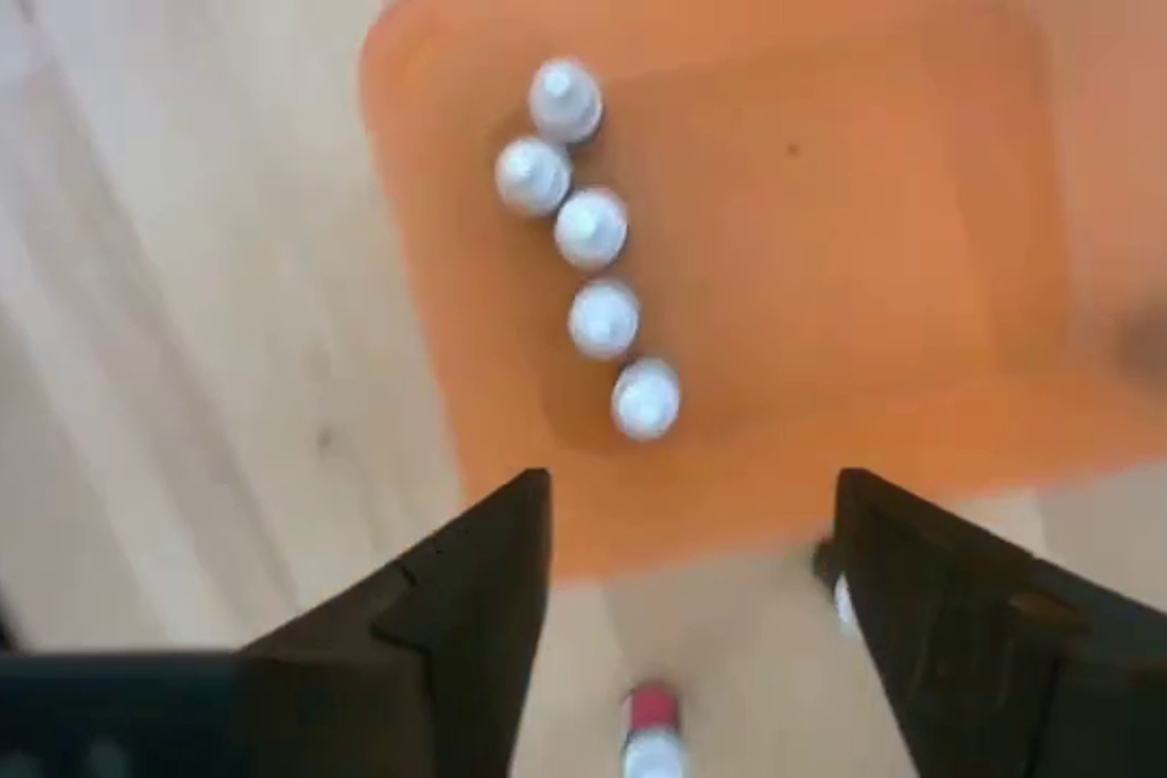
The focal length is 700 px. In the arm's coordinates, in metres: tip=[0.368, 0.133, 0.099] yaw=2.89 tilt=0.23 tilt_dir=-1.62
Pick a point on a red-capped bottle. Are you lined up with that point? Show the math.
Red-capped bottle: pixel (651, 725)
Where the gripper would land: (694, 405)
Error right in the picture ≈ -0.013 m
Error up in the picture ≈ -0.095 m
Picture right, in the arm's axes = (cos(yaw), sin(yaw)) = (cos(2.89), sin(2.89)) = (-0.969, 0.249)
Picture up, in the arm's axes = (-sin(yaw), cos(yaw)) = (-0.249, -0.969)
Move = error right × picture right + error up × picture up = -0.013 × (-0.969, 0.249) + (-0.095) × (-0.249, -0.969) = (0.036, 0.089) m
New position = tip + move = (0.368, 0.133) + (0.036, 0.089) = (0.404, 0.222) m
Length of the move = √(0.036² + 0.089²) = 0.096 m
Lined up (within 0.02 m)? 0.096 ≥ 0.02, so no
